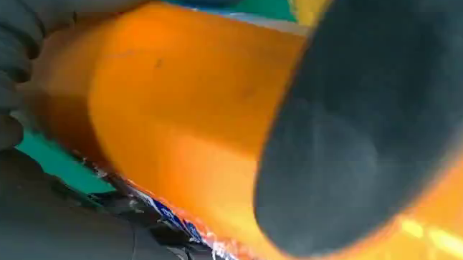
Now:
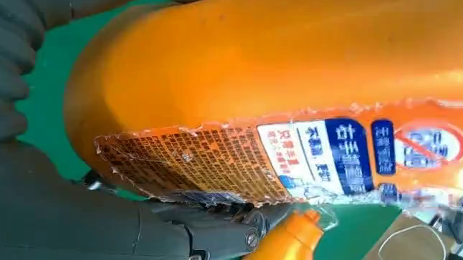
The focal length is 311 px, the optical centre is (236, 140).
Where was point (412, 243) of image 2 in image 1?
out of view
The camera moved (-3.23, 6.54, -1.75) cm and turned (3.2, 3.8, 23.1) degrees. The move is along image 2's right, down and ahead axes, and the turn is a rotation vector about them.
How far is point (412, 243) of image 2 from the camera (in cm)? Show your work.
Same point in image 1: out of view, so can't triangulate
Depth by eye ≈ 69.9 cm
